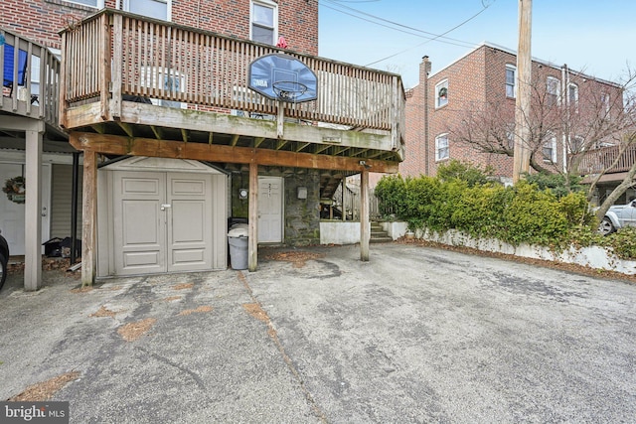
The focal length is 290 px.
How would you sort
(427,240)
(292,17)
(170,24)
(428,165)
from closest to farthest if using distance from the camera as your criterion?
1. (170,24)
2. (292,17)
3. (427,240)
4. (428,165)

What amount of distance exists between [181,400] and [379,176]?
16453mm

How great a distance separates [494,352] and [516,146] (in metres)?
7.70

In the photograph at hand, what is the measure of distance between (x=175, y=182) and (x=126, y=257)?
158 cm

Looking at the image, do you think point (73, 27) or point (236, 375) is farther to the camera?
point (73, 27)

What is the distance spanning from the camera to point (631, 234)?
18.4ft

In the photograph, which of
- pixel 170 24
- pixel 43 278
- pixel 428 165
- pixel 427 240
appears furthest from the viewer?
pixel 428 165

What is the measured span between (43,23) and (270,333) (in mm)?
8194

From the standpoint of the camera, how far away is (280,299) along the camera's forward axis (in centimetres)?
412

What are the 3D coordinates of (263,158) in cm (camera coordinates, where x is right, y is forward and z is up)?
(-102, 543, 101)

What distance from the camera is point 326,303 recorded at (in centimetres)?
398

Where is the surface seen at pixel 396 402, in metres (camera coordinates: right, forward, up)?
(0.54, 2.01, -1.33)

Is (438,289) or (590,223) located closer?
(438,289)

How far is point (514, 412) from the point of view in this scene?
1.92 m

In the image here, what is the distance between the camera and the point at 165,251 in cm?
535

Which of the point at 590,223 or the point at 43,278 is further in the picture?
the point at 590,223

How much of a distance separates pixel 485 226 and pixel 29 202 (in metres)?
9.73

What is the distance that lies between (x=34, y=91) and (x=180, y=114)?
431 cm

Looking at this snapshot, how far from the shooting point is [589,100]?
7852 millimetres

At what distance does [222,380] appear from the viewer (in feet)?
7.34

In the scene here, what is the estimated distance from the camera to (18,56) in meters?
4.27

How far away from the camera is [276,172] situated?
873 cm

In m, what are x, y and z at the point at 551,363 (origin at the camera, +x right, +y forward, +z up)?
(2.04, 2.52, -1.33)
